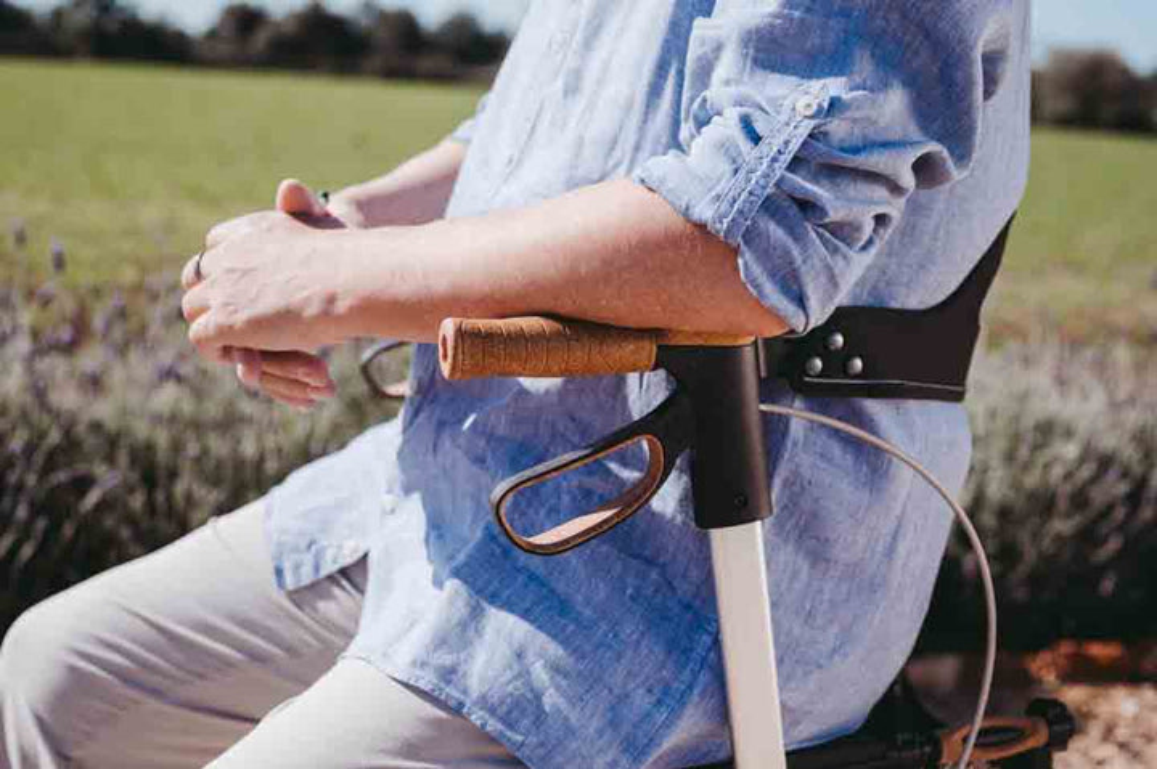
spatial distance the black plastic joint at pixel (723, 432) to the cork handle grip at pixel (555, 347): 0.4 ft
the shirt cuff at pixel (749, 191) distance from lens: 3.8 ft
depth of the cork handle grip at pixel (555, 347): 3.8 ft
